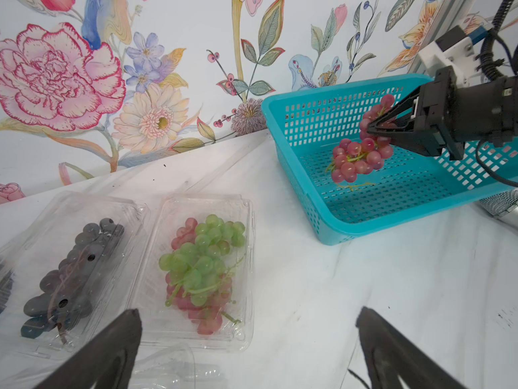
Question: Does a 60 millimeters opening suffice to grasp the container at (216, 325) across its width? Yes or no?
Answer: no

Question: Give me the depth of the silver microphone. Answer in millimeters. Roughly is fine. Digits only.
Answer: 336

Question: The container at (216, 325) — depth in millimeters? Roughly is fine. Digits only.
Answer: 256

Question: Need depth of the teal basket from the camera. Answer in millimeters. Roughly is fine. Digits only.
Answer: 400

